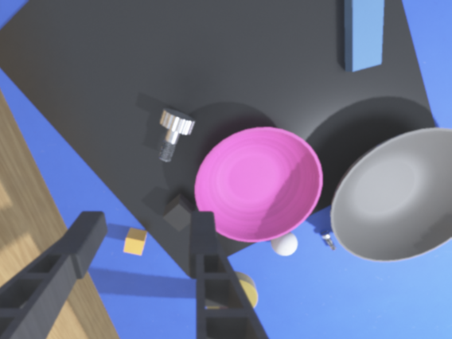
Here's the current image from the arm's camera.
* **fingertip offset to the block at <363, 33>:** right: 19.0cm, up: 8.7cm and forward: 21.4cm
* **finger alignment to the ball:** right: 14.2cm and down: 16.4cm
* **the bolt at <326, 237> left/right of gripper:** right
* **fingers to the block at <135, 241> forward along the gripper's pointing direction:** 20.3cm
